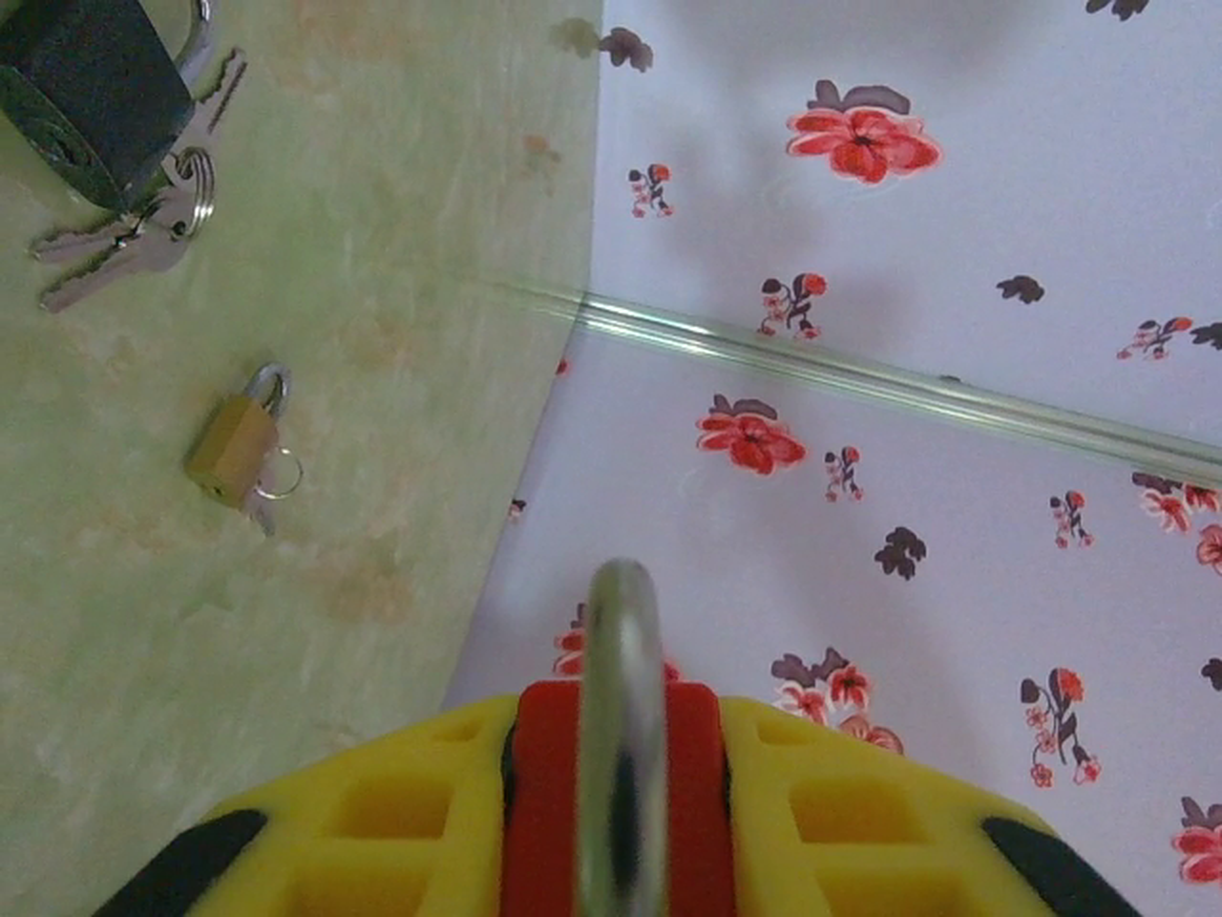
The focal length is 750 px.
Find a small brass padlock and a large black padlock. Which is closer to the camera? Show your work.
Small brass padlock: pixel (231, 453), depth ≈ 20.4 cm
Large black padlock: pixel (96, 94), depth ≈ 12.7 cm
Compare the depths: 12.7 < 20.4
Closer: large black padlock
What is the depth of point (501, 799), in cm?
6.4
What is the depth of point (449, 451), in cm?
44.9
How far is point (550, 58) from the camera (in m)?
0.445
